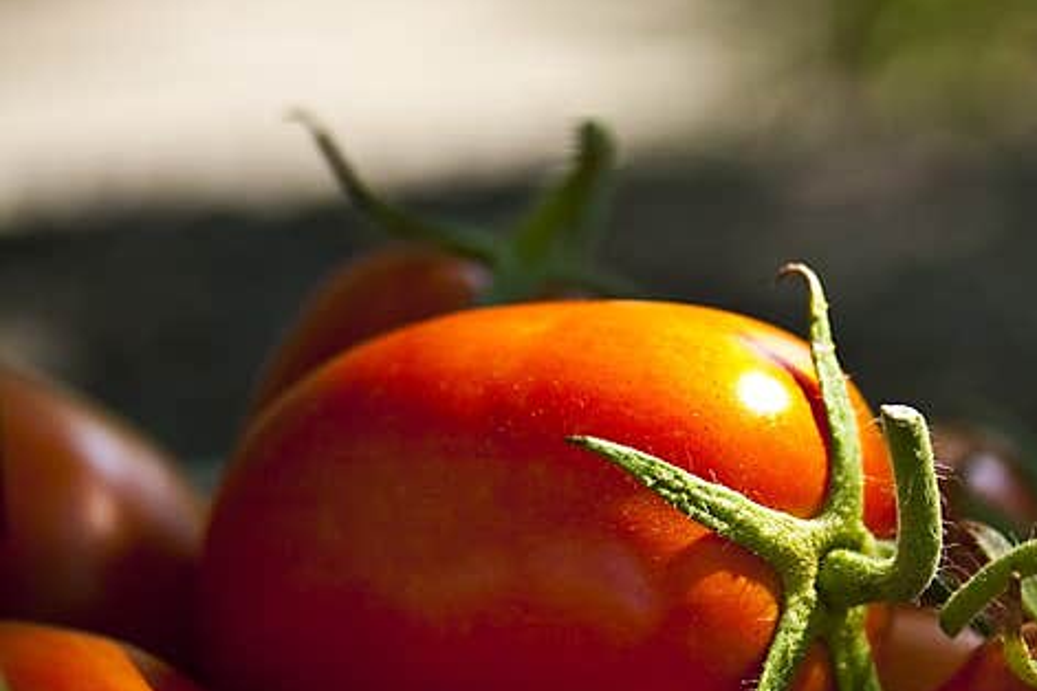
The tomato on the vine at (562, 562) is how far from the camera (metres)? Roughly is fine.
about 0.33 metres

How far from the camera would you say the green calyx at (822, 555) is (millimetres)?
about 331 millimetres

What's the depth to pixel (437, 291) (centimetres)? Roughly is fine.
about 38 centimetres

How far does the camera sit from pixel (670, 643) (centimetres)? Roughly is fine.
about 33 centimetres

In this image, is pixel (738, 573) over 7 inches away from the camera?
yes

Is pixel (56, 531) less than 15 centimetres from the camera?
no

